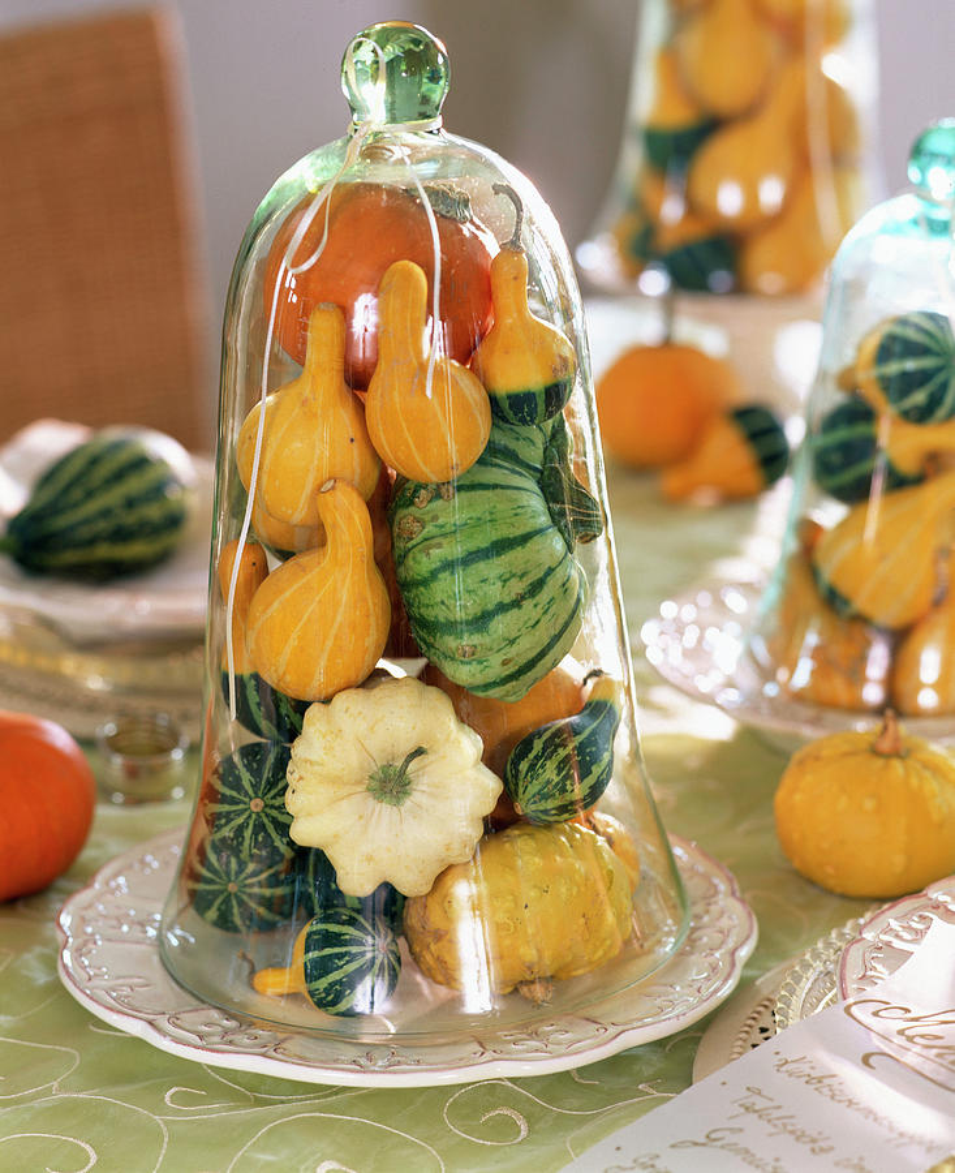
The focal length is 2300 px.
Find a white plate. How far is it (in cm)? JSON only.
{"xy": [325, 1055], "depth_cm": 88.7}
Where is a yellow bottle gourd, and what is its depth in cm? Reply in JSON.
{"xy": [520, 343], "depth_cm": 89.5}
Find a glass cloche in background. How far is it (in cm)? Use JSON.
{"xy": [411, 609], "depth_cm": 90.1}
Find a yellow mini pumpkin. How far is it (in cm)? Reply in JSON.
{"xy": [524, 911], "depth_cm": 90.2}
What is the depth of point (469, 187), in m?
0.92
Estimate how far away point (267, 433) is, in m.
0.91
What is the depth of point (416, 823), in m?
0.89
